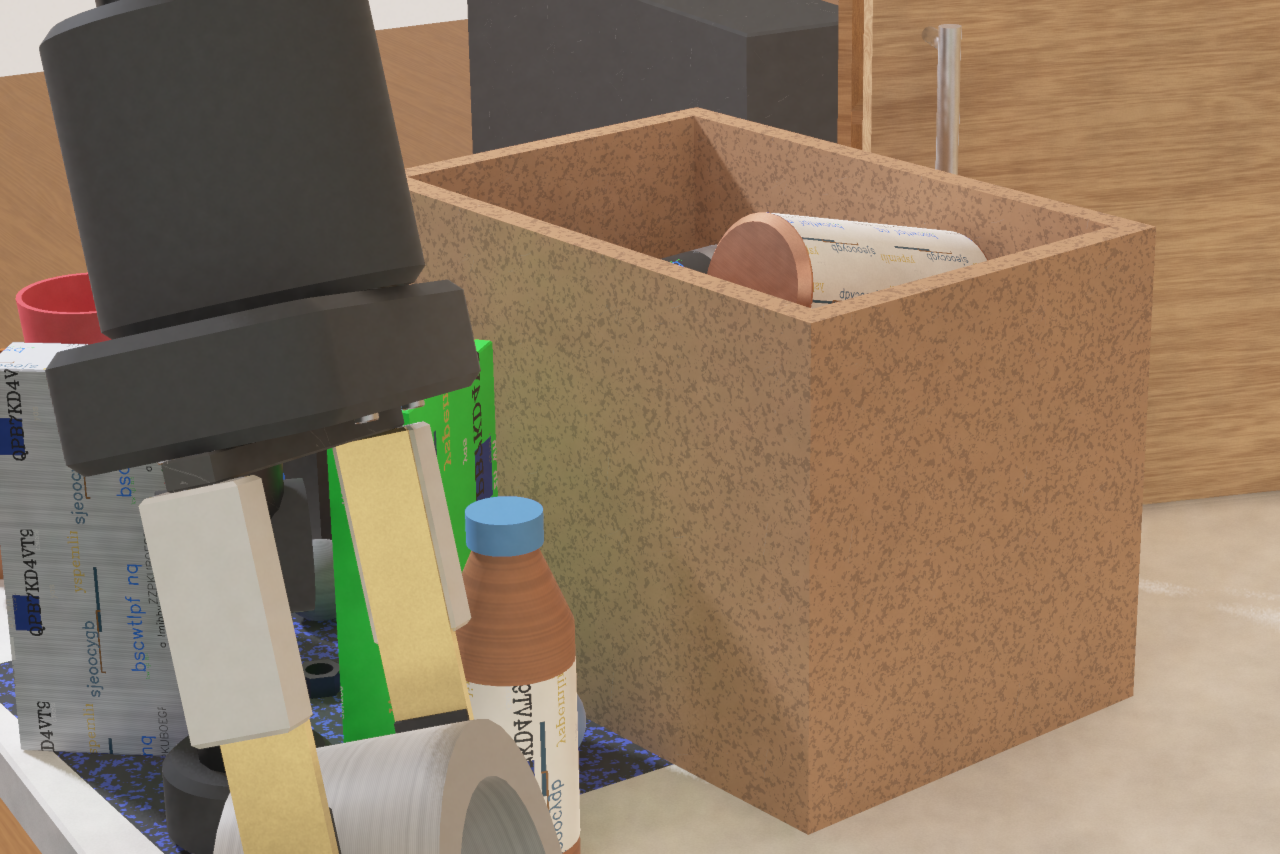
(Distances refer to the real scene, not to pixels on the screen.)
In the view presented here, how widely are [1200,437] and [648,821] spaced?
1.500 feet

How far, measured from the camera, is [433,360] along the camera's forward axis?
23.15 inches

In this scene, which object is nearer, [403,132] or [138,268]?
[138,268]

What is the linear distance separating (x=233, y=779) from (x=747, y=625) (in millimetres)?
628

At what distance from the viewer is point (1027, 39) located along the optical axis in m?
1.379

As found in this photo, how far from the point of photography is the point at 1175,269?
4.723 ft

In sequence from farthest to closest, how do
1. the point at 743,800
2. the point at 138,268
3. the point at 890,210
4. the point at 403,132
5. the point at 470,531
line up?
the point at 403,132
the point at 890,210
the point at 743,800
the point at 470,531
the point at 138,268

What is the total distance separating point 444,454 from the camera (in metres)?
1.156

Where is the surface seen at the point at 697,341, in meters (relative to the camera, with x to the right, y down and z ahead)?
(0.023, -0.034, 1.129)

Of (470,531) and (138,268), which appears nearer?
(138,268)

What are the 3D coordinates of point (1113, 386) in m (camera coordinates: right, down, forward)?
(0.203, -0.017, 1.200)

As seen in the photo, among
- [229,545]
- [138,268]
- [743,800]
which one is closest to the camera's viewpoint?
[229,545]

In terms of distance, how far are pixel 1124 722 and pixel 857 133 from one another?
42.9 cm

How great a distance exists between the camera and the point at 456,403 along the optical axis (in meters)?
1.164

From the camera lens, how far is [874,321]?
109.5cm

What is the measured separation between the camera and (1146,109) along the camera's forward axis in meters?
1.406

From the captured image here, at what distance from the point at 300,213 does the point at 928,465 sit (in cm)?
62.0

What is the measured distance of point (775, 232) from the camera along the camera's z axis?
1.175 m

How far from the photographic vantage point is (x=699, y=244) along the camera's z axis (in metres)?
1.412

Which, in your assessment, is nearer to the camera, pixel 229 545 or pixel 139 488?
pixel 229 545

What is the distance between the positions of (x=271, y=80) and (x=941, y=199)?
754mm

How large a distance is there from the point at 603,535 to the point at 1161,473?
15.55 inches

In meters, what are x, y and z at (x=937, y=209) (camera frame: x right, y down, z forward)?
(0.135, -0.099, 1.273)
